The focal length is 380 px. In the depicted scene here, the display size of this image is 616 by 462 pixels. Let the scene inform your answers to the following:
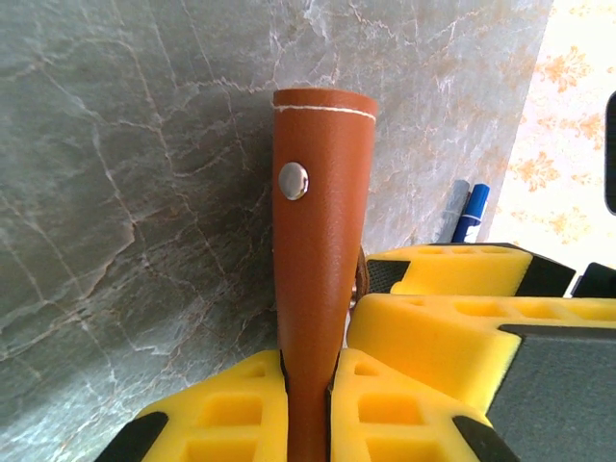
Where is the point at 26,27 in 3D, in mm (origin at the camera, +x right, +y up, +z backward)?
(-45, 33, -61)

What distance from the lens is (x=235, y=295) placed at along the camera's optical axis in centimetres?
12.3

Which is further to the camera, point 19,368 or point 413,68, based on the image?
point 413,68

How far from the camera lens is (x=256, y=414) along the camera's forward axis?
6.3 centimetres

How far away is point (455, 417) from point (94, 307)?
3.01 inches

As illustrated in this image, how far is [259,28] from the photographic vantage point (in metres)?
0.100

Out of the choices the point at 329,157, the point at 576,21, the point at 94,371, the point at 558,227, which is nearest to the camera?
the point at 329,157

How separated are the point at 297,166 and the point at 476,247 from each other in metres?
0.114

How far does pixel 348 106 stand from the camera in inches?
2.48

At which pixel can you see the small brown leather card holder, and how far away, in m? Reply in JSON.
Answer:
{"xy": [313, 269], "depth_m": 0.068}

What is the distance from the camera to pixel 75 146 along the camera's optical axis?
0.072 m

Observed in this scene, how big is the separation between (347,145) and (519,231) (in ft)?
2.020

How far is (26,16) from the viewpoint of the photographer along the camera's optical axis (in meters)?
0.061

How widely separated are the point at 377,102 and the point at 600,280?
0.107 meters

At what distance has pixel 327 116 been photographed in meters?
0.062

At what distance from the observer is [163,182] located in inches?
3.54

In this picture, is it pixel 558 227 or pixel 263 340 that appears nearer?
pixel 263 340

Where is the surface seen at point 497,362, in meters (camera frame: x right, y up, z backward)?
(0.037, -0.025, -0.072)
